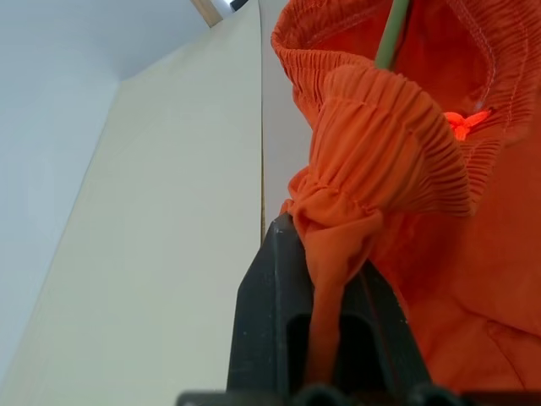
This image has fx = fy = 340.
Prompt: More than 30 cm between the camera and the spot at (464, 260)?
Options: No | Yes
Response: No

